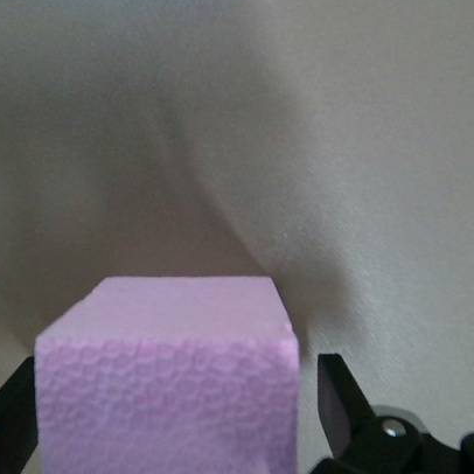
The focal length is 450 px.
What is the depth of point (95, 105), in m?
0.16
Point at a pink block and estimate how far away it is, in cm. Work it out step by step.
Location: (167, 375)
Endpoints: (36, 375), (297, 375)
Size in the image = 297 - 36 = 261 px
True size ≈ 5.9 cm
Distance = focal length · true size / size in the image = 450 · 5.9 / 261 = 10.2 cm
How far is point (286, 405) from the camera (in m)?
0.10
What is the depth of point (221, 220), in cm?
16.1
